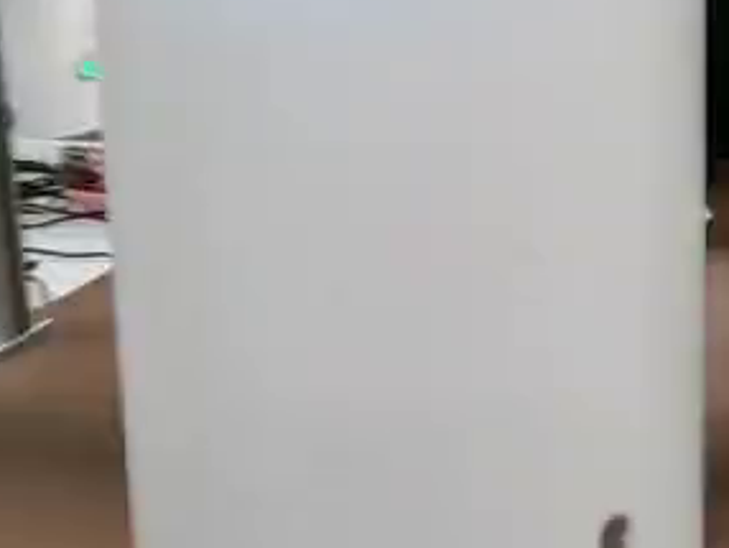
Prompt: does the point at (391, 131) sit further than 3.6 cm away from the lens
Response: Yes

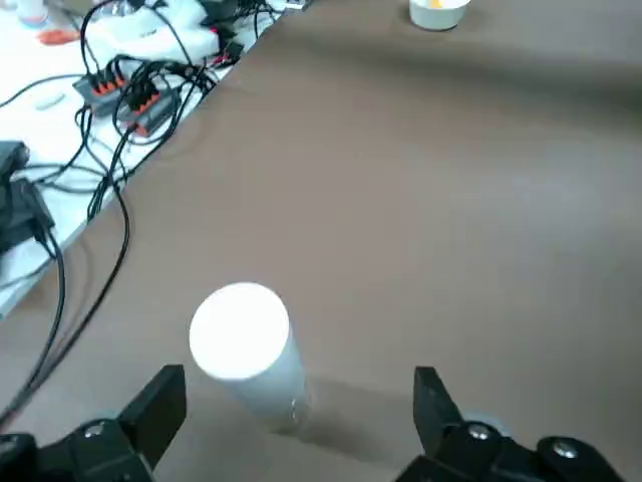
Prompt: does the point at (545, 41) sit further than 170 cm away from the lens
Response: No

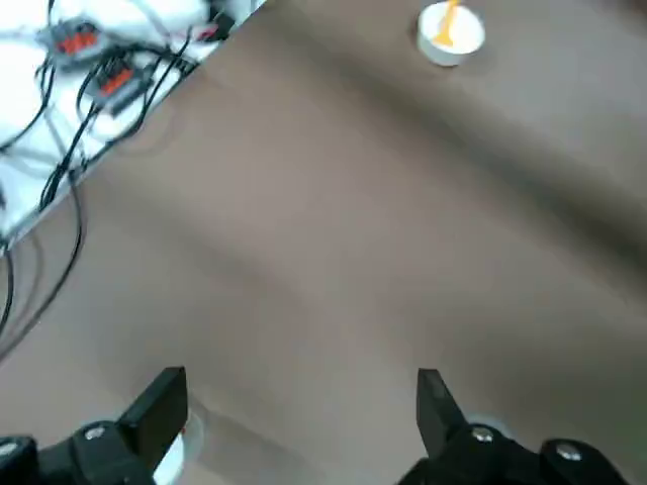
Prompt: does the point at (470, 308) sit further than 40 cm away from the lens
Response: Yes

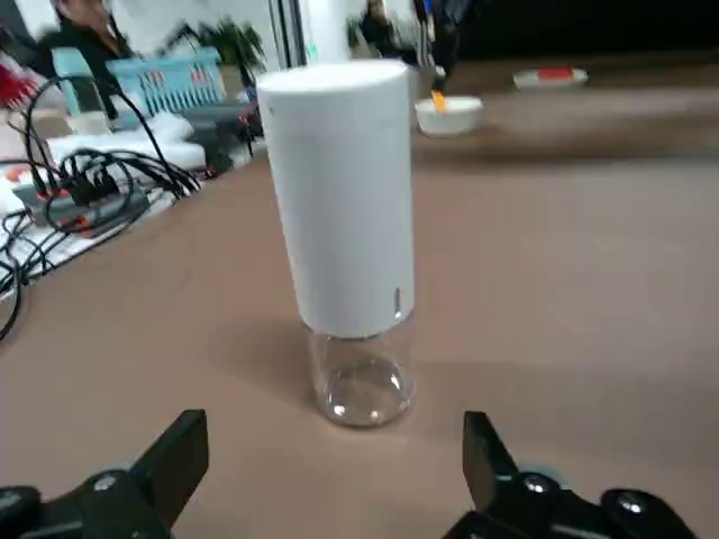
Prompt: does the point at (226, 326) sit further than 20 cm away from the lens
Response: Yes

